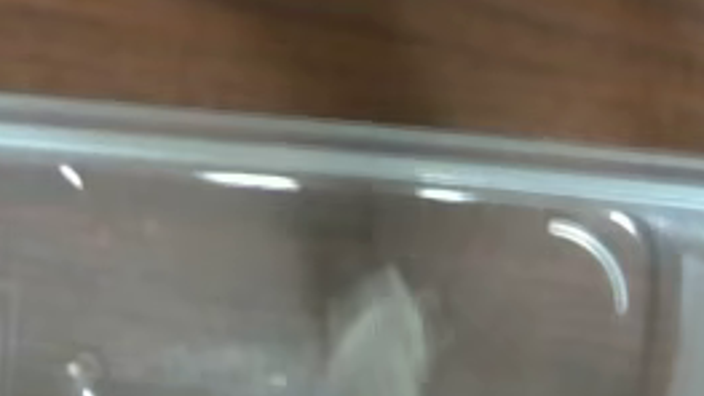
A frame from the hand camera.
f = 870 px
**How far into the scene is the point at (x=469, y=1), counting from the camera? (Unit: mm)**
230 millimetres

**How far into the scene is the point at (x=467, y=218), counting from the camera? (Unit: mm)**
231 millimetres

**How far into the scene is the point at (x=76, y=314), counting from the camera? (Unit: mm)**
228 millimetres

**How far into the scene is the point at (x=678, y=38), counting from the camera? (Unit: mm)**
232 millimetres

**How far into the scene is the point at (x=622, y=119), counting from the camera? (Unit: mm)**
233 millimetres

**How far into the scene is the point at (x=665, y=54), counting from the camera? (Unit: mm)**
233 millimetres

